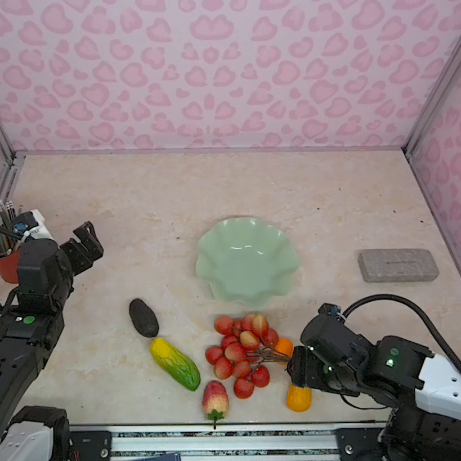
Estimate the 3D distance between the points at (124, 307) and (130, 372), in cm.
13.8
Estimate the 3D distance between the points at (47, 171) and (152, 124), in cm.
32.9
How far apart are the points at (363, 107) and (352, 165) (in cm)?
16.6
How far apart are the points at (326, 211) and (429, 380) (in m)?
0.594
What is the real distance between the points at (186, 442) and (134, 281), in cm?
34.1
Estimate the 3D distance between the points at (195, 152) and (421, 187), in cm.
65.7
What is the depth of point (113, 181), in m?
1.171
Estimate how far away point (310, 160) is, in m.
1.222
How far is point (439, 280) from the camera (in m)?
0.958
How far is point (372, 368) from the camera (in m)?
0.577
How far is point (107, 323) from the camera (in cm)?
90.9
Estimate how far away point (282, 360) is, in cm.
81.3
